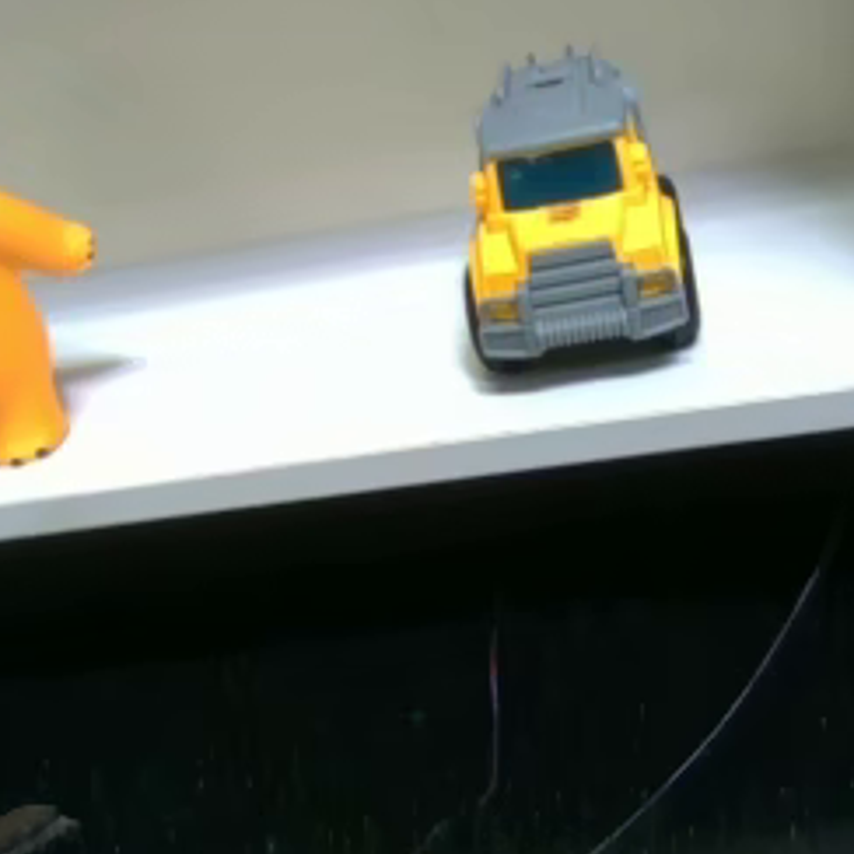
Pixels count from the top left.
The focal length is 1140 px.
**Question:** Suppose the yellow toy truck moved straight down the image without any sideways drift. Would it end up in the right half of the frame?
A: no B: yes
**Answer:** B: yes

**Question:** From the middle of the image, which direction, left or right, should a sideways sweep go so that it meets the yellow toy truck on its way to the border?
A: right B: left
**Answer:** A: right

